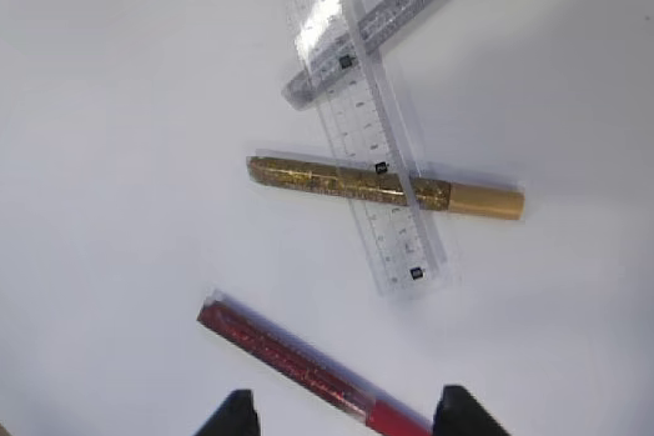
How far does the TCP still need to travel forward to reach the level of the glue pens (inches)? Leave out the unit. Answer: 6.9
How far away from the fingertips is the red pen (inches)? Leave out the unit. Answer: 7.0
Would a move to the left bring the gripper in line with the glue pens? Answer: no
In the end effector's frame, what is the left/right and up/down move toward the ruler (inches)? Answer: right by 0.7, up by 0.5
